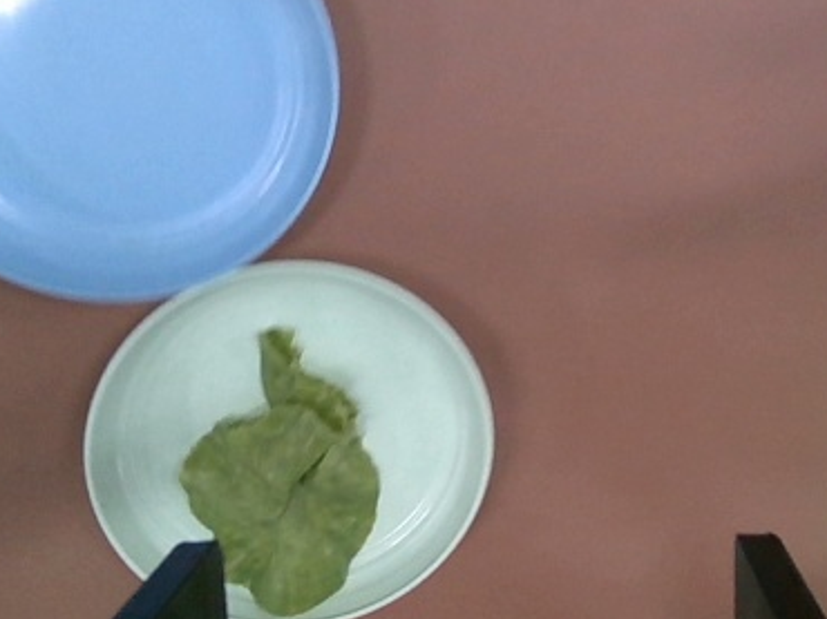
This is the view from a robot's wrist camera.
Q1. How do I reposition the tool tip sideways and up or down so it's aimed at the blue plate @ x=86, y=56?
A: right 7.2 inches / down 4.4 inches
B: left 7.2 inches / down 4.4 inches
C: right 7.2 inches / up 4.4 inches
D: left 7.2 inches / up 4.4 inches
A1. D: left 7.2 inches / up 4.4 inches

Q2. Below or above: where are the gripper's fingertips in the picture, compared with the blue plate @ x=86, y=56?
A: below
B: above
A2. A: below

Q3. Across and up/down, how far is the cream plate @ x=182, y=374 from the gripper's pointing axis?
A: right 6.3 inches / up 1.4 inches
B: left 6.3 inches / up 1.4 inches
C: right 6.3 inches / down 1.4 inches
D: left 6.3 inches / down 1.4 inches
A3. D: left 6.3 inches / down 1.4 inches

